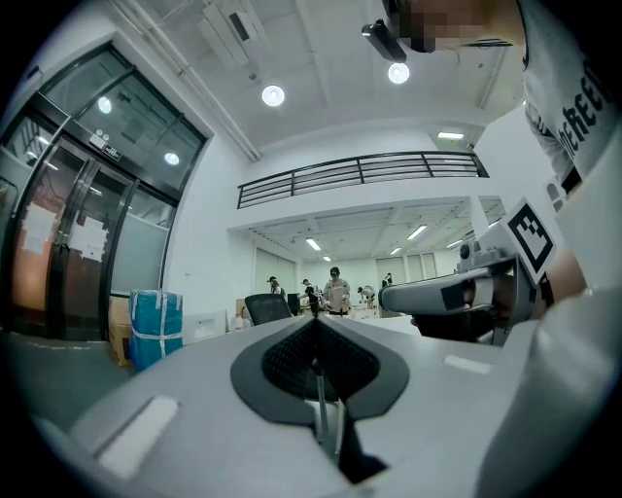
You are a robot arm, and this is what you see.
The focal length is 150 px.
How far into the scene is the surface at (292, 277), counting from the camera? About 6.18 m
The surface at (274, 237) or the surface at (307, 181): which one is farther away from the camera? The surface at (274, 237)
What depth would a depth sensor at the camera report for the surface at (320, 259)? About 6.27 m
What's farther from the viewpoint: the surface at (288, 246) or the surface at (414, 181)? The surface at (288, 246)
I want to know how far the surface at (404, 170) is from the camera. About 2.58 m
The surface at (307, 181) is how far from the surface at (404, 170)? About 2.06 m
